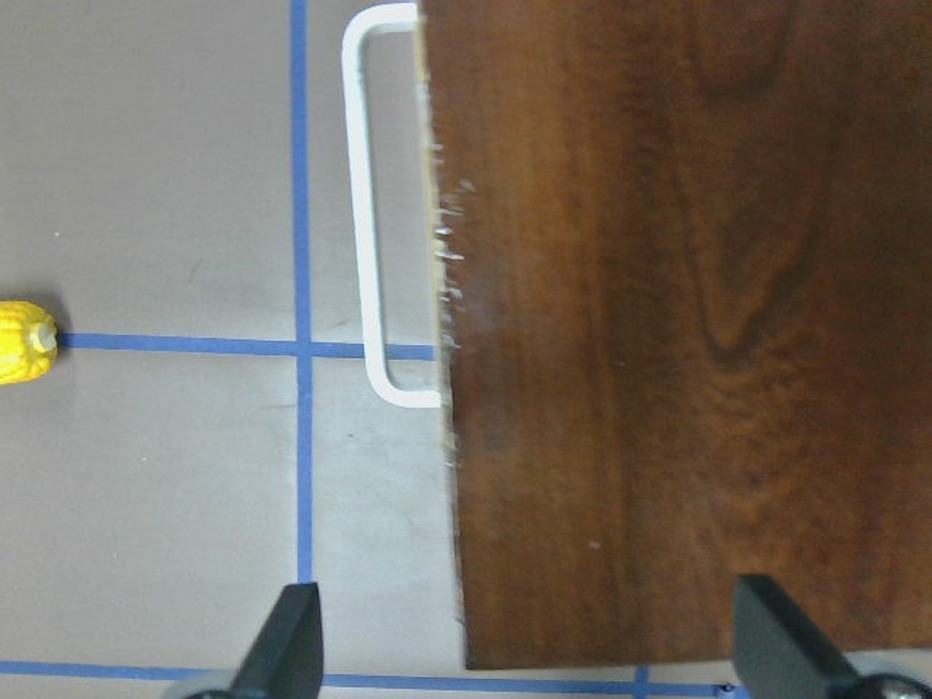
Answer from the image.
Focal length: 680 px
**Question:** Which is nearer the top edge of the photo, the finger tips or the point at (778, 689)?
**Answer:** The finger tips.

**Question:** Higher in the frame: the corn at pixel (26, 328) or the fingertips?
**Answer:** The corn at pixel (26, 328).

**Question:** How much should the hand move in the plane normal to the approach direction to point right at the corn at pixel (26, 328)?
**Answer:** Left: 11.3 in, up: 1.7 in.

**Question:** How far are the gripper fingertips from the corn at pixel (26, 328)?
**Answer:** 15.2 in.

